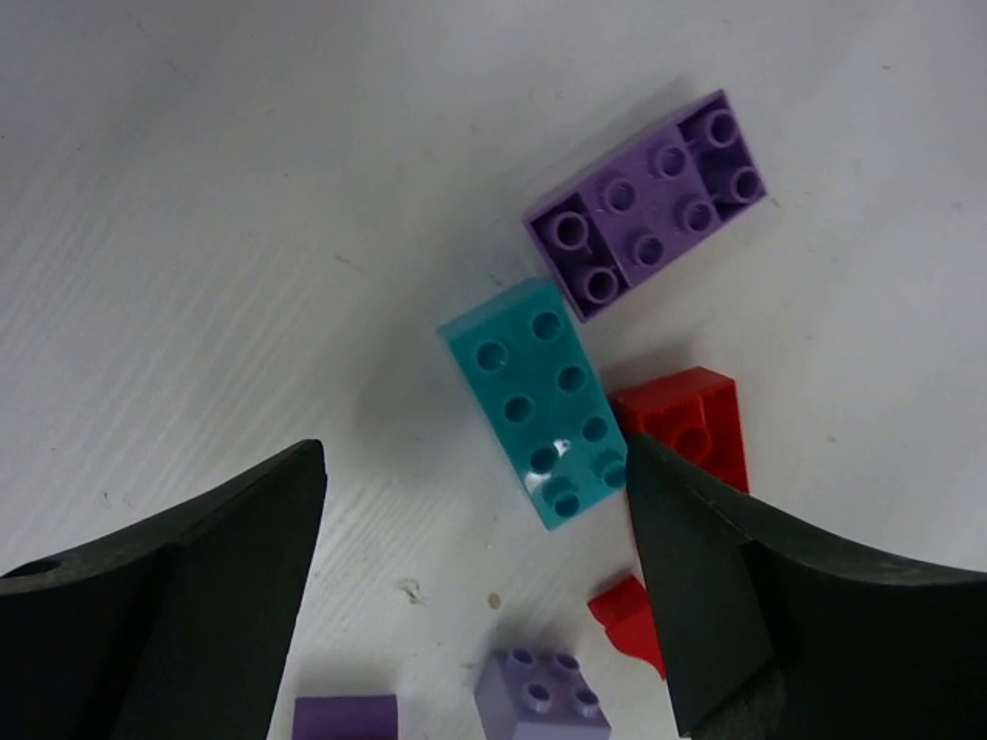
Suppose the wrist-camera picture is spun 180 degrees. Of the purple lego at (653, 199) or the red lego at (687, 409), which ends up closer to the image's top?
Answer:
the red lego
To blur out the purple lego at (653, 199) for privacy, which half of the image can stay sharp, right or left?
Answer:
left
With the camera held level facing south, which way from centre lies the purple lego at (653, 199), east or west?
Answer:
west
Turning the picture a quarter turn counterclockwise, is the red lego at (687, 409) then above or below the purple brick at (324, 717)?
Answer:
above
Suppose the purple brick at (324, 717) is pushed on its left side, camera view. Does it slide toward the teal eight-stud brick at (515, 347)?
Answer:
yes
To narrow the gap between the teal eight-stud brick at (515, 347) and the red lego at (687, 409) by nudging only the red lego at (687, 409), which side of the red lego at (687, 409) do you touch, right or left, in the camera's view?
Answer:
right
